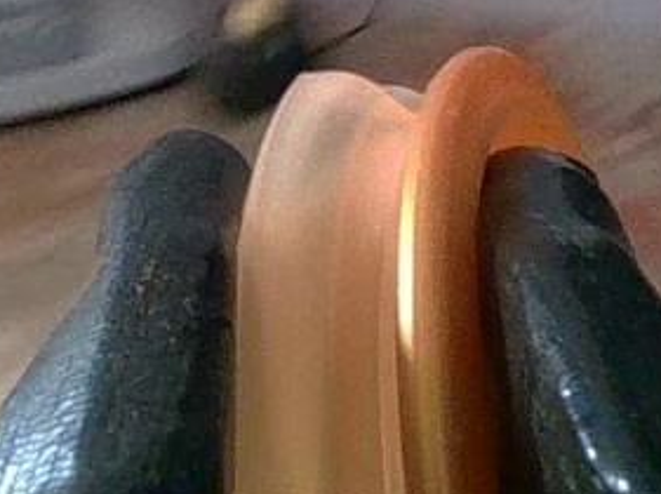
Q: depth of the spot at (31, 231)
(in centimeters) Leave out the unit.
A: 51.7
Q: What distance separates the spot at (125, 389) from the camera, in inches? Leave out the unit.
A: 2.4
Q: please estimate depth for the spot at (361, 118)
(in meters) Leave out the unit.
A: 0.104
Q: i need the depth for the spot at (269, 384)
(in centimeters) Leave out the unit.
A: 8.4
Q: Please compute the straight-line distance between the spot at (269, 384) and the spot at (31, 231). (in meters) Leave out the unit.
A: 0.461
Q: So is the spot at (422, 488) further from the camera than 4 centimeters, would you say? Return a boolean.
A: true
